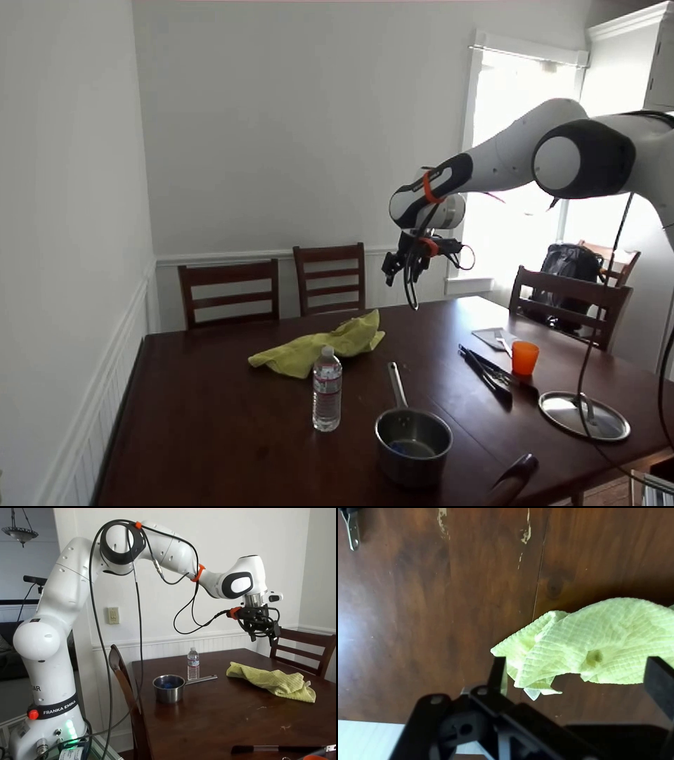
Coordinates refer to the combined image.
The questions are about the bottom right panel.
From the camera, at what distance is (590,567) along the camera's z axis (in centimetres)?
39.8

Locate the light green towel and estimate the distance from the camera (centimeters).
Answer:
(628, 641), 40.3 centimeters

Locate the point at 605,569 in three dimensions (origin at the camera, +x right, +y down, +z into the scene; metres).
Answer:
(0.159, -0.103, 0.399)

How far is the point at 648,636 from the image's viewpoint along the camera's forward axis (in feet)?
1.310

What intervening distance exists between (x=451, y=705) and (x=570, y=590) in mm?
355

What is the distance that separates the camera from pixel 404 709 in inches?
25.07

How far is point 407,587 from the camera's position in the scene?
444mm

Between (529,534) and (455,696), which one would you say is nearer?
(529,534)

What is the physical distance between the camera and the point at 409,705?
629mm

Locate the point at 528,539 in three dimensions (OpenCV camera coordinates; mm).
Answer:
(33, -140, 382)

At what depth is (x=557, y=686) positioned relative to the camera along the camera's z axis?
22.04 inches

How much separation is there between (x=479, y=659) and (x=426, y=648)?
0.341ft

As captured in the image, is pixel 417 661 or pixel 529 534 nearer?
pixel 529 534

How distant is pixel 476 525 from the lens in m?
0.377

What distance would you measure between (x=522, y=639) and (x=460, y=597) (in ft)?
0.435

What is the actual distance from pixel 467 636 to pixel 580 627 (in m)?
0.223

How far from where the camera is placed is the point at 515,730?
86 millimetres

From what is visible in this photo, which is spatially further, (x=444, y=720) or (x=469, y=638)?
(x=469, y=638)
